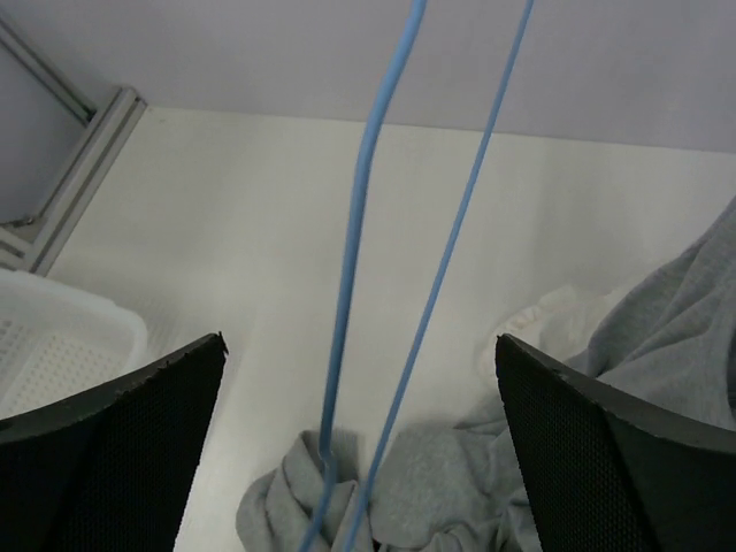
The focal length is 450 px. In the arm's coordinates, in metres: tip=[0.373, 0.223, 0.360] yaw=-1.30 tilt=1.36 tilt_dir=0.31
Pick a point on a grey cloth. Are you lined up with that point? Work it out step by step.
Grey cloth: at (449, 493)
Going straight down, the gripper lands at: (416, 452)
Gap right in the picture ~ 0.027 m
Gap up in the picture ~ -0.035 m
Picture right, in the arm's axes = (cos(yaw), sin(yaw)) = (cos(-1.30), sin(-1.30)) = (0.267, -0.964)
Picture up, in the arm's axes = (-sin(yaw), cos(yaw)) = (0.964, 0.267)
Move = gap right * picture right + gap up * picture up = 0.027 * (0.267, -0.964) + (-0.035) * (0.964, 0.267) = (-0.027, -0.035) m
Target = tip + move = (0.373, 0.223) + (-0.027, -0.035) = (0.346, 0.188) m
Distance to move = sqrt((-0.027)**2 + (-0.035)**2) = 0.044 m
Lined up (within 0.02 m)? 0.044 >= 0.02, so no
